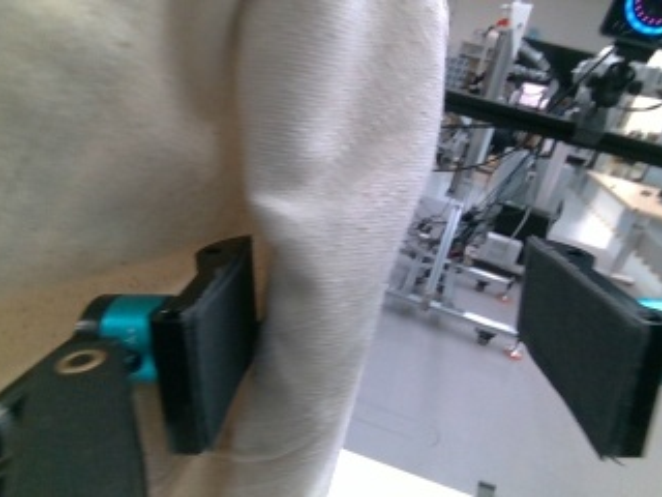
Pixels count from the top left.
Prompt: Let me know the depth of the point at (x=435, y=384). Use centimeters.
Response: Roughly 190.9cm.

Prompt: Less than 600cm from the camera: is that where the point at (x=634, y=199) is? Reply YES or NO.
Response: YES.

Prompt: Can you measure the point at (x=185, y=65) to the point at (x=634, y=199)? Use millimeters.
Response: Roughly 3196mm.

